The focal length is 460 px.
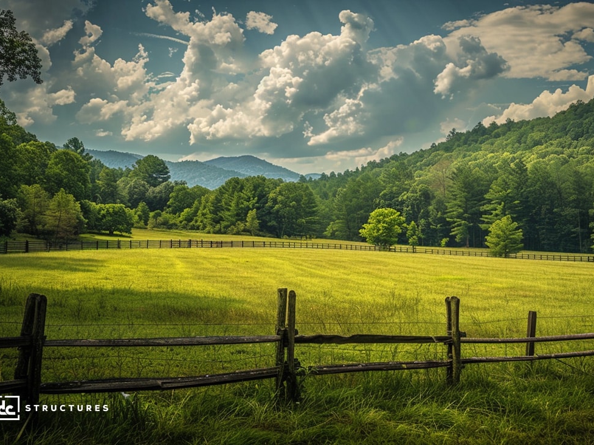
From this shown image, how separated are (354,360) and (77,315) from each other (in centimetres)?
1101

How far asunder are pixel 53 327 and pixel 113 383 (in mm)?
9451

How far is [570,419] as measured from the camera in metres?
6.64

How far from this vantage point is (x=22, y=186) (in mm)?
69589

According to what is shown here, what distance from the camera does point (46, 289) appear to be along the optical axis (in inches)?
908

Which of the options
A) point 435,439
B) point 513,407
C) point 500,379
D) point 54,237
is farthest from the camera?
point 54,237

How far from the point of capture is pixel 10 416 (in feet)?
18.4

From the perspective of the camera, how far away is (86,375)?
9433mm

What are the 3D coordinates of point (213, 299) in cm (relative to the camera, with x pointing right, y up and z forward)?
(-423, -389, 2303)

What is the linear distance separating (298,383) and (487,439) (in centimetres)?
270

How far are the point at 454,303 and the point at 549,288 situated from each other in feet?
92.2

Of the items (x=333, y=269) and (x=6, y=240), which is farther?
(x=6, y=240)

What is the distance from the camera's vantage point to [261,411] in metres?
6.40

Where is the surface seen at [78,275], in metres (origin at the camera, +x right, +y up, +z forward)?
(-14.51, -3.54, 30.26)

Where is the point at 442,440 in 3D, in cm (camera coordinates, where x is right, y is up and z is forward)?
(192, -287, 600)

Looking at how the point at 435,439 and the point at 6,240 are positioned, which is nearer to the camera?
the point at 435,439

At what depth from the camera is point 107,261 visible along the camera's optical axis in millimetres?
43199

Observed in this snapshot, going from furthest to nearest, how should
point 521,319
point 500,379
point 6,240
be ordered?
point 6,240 → point 521,319 → point 500,379

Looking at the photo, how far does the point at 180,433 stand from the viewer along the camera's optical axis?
19.1ft

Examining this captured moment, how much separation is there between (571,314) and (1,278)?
2994 cm

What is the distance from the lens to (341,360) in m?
11.3

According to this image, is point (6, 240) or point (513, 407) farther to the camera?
point (6, 240)

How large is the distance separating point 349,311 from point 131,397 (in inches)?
549
